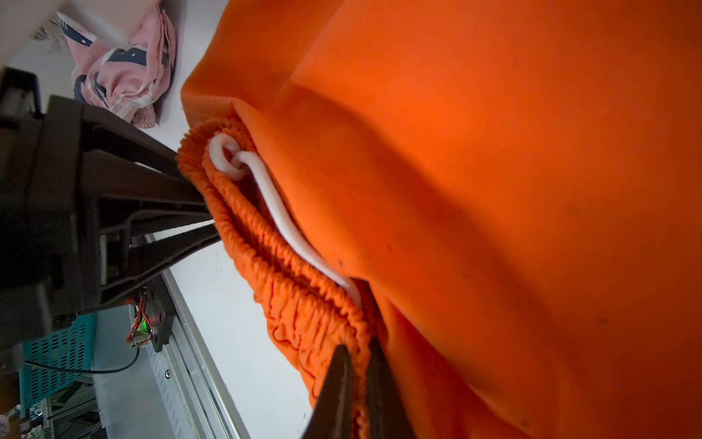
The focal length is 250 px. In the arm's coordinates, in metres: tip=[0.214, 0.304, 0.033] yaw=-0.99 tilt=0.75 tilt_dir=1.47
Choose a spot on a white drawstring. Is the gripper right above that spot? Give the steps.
White drawstring: at (223, 141)
Spot straight below the gripper: (353, 358)
Error right in the image ≈ -0.052 m
Error up in the image ≈ 0.081 m
Image right, in the arm's axes = (cos(yaw), sin(yaw)) = (cos(-0.99), sin(-0.99)) = (0.549, -0.836)
Image up, in the arm's axes = (-sin(yaw), cos(yaw)) = (0.836, 0.549)
Move = error right · image right + error up · image up = -0.052 · (0.549, -0.836) + 0.081 · (0.836, 0.549) = (0.039, 0.088) m
Target = tip + move = (0.214, 0.304) + (0.039, 0.088) = (0.253, 0.392) m
Distance to move = √(0.039² + 0.088²) = 0.096 m
Lined up (within 0.02 m)? 0.096 ≥ 0.02, so no
